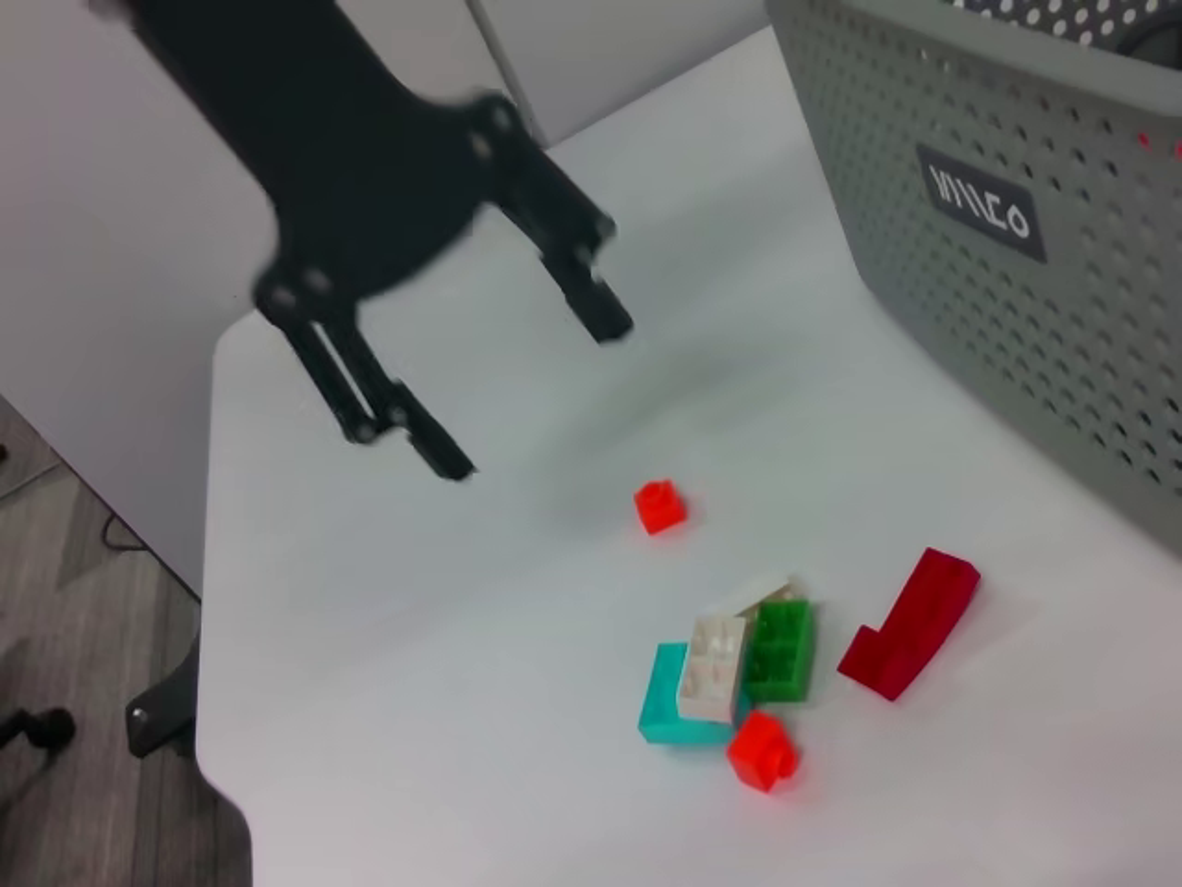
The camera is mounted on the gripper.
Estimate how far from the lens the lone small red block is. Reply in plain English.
Estimated at 0.409 m.

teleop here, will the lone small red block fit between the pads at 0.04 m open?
yes

